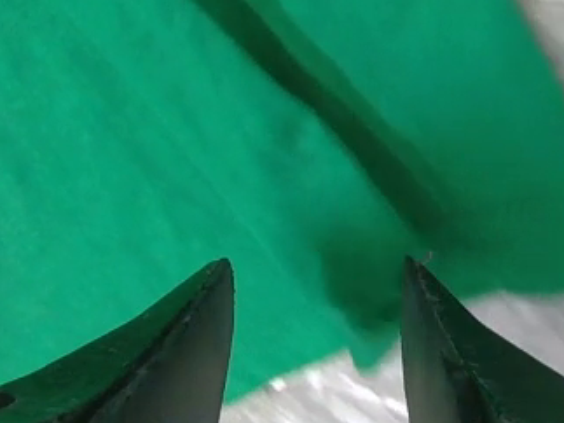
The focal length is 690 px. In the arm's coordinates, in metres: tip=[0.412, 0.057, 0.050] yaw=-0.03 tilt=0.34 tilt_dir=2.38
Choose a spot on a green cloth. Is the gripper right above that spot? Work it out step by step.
Green cloth: at (109, 34)
Where the gripper would land: (352, 187)
Gap right in the picture ≈ -0.062 m
Gap up in the picture ≈ 0.034 m
Picture right, in the arm's axes = (cos(yaw), sin(yaw)) = (cos(-0.03), sin(-0.03)) = (1.000, -0.030)
Picture up, in the arm's axes = (-sin(yaw), cos(yaw)) = (0.030, 1.000)
Move = gap right * picture right + gap up * picture up = -0.062 * (1.000, -0.030) + 0.034 * (0.030, 1.000) = (-0.061, 0.036) m
Goal = tip + move = (0.412, 0.057) + (-0.061, 0.036) = (0.351, 0.093) m
Distance to move = sqrt((-0.061)^2 + 0.036^2) = 0.071 m
Lined up (within 0.02 m)? 0.071 >= 0.02, so no
